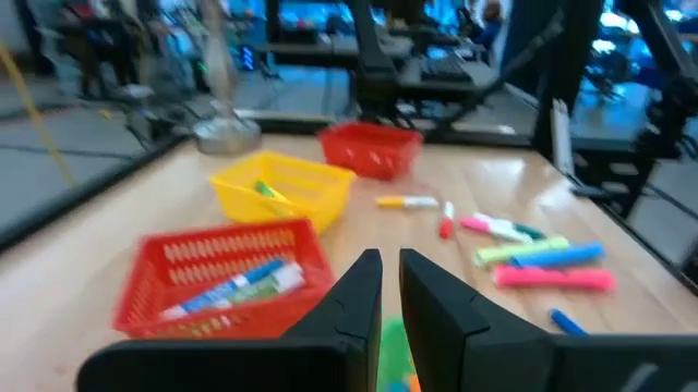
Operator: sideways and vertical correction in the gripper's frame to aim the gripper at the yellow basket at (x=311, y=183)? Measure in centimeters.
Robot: Aligning the claw with the yellow basket at (x=311, y=183) in the tool frame takes 6.8 centimeters to the left and 9.1 centimeters down.
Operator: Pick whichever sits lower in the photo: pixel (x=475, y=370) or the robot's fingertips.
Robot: Pixel (x=475, y=370) is lower in the photo.
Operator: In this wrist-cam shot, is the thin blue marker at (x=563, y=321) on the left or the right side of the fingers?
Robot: Should be right.
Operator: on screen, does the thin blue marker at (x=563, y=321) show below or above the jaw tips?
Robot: In the image, the thin blue marker at (x=563, y=321) is below the jaw tips.
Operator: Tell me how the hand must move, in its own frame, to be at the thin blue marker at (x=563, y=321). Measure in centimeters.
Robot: Shift 17.8 centimeters to the right, 15.3 centimeters down and 16.0 centimeters forward.
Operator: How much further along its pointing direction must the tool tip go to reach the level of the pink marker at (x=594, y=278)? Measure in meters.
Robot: About 0.213 meters.
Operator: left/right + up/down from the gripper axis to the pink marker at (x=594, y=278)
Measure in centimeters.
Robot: To line the gripper up with the pink marker at (x=594, y=278) in its own frame, it should move 23.7 centimeters to the right and 14.2 centimeters down.
